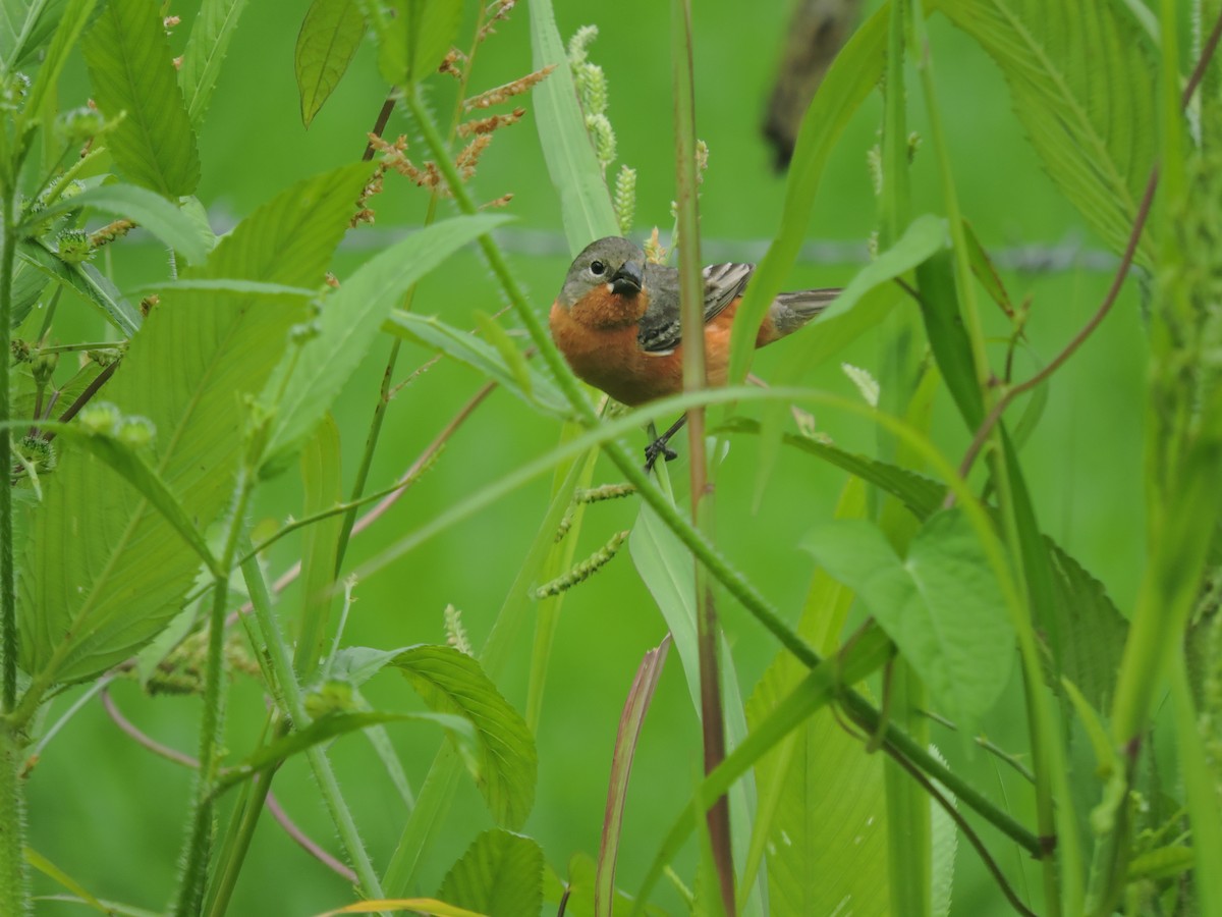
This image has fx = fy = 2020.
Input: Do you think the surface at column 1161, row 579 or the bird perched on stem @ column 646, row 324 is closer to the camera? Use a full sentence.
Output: For the surface at column 1161, row 579 versus the bird perched on stem @ column 646, row 324, closer to the camera is the surface at column 1161, row 579.
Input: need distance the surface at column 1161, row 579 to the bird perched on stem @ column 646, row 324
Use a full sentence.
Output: The Euclidean distance from the surface at column 1161, row 579 to the bird perched on stem @ column 646, row 324 measures 329 mm.
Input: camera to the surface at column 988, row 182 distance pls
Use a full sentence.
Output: The range from the camera to the surface at column 988, row 182 is 740 mm.
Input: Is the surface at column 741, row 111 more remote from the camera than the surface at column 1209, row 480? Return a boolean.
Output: true
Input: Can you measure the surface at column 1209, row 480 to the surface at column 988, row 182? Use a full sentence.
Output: Measured point to point, the surface at column 1209, row 480 and the surface at column 988, row 182 are 472 mm apart.
